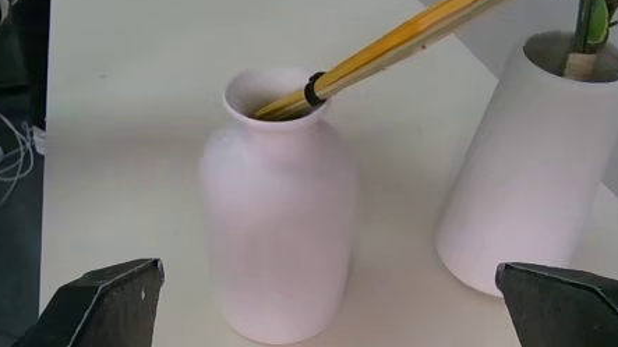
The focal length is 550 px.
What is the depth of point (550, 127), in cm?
25.9
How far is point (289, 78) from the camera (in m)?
0.25
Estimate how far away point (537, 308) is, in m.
0.09
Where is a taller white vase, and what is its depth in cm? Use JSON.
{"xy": [521, 199], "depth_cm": 28.5}
